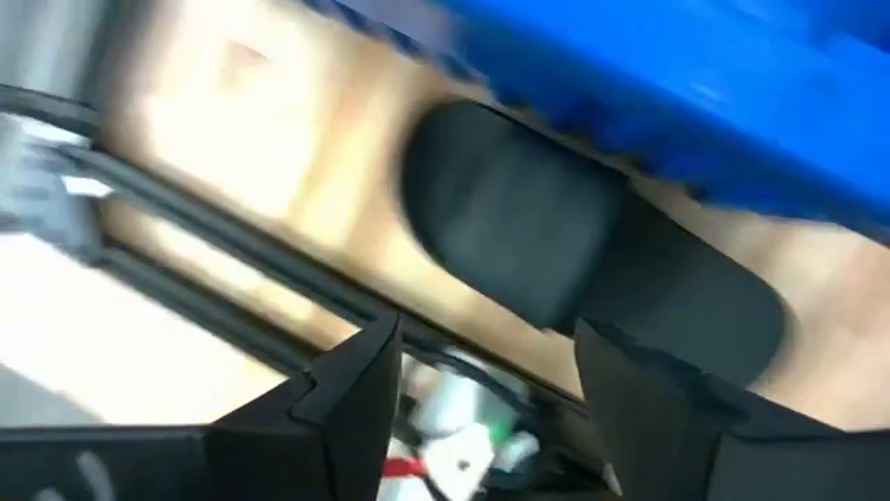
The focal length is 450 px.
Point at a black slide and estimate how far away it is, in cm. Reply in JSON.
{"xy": [533, 221], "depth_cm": 23.1}
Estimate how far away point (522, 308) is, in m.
0.240
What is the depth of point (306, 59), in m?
0.292
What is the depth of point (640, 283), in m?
0.257
